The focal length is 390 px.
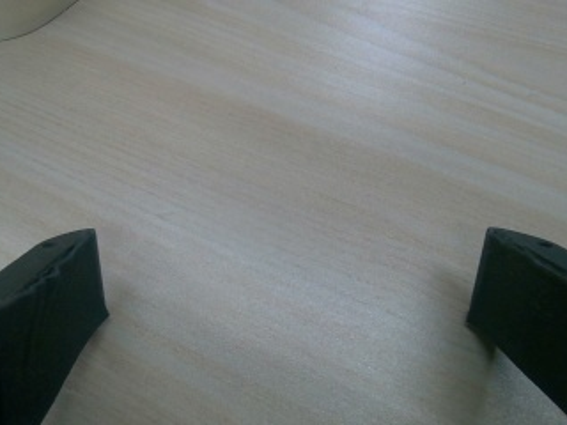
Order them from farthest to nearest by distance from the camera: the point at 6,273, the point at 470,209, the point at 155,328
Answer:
the point at 470,209 → the point at 155,328 → the point at 6,273

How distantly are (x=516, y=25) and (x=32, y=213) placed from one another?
0.599 ft

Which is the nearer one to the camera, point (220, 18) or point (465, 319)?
point (465, 319)

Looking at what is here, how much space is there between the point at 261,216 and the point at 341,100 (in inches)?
2.02

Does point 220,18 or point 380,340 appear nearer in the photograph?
point 380,340

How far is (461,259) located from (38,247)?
0.103 meters

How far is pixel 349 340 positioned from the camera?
0.096 meters

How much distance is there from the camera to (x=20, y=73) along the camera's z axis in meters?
0.127

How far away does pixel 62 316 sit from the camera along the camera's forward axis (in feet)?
0.213

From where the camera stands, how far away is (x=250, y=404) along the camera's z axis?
8.8 centimetres

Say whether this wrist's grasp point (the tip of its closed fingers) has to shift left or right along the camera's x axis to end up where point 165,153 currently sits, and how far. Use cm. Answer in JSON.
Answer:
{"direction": "left", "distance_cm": 3.5}

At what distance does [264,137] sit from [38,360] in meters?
0.086

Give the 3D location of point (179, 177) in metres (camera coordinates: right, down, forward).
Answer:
(-0.031, -0.010, 0.113)

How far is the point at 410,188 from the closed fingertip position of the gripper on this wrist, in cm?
4.1

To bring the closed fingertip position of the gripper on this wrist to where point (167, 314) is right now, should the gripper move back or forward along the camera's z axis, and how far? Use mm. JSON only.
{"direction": "back", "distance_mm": 17}

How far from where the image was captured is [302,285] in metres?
0.102

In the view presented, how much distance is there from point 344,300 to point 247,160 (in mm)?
50

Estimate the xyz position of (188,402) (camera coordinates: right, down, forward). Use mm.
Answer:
(-22, 44, 87)

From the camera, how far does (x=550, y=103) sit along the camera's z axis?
137 mm

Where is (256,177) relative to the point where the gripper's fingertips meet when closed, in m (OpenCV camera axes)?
(-0.007, -0.017, 0.002)

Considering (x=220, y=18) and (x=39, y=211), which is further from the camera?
(x=220, y=18)

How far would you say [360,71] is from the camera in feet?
0.452

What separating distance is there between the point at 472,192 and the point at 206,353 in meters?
0.088

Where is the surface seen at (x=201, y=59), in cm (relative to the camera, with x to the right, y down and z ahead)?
(-3.0, -5.5, 13.6)

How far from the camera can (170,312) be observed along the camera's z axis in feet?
0.313

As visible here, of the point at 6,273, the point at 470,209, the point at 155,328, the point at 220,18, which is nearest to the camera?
the point at 6,273

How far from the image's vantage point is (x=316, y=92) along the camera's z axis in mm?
132
